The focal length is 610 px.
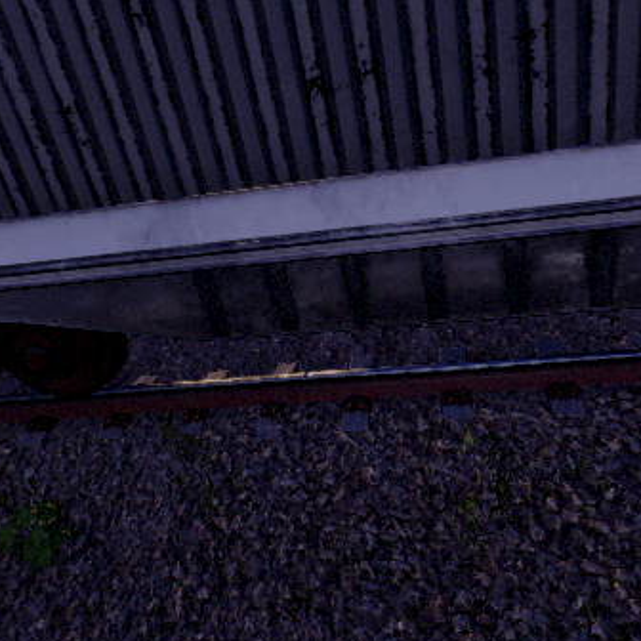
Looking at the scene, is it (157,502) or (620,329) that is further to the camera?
(620,329)

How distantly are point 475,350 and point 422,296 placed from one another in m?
1.24

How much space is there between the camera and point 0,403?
500cm

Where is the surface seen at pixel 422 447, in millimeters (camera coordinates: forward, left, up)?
(3932, -652, -788)

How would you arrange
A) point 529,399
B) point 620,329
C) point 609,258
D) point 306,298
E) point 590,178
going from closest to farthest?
1. point 590,178
2. point 609,258
3. point 306,298
4. point 529,399
5. point 620,329

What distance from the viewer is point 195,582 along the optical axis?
11.5ft

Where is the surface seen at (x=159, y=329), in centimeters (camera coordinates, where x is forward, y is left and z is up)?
(404, 105, -4)

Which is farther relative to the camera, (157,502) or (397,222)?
(157,502)

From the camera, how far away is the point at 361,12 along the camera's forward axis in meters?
2.88

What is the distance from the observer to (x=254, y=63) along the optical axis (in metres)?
3.10

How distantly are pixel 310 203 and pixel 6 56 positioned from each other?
6.04 feet

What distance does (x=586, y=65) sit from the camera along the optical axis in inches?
112

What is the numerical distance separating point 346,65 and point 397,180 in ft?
2.15

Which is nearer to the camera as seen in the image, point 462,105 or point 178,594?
point 462,105

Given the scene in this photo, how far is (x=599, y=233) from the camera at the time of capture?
318 centimetres

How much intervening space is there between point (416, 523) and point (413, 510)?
8 centimetres

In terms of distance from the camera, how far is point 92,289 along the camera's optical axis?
3951 mm

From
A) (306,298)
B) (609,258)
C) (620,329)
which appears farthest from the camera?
(620,329)

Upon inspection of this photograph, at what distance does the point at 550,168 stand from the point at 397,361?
6.72 feet

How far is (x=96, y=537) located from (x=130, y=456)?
59cm

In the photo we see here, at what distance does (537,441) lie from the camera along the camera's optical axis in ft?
12.4

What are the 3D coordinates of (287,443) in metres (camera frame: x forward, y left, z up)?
(4.20, 0.22, -0.81)

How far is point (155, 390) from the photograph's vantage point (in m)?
4.66
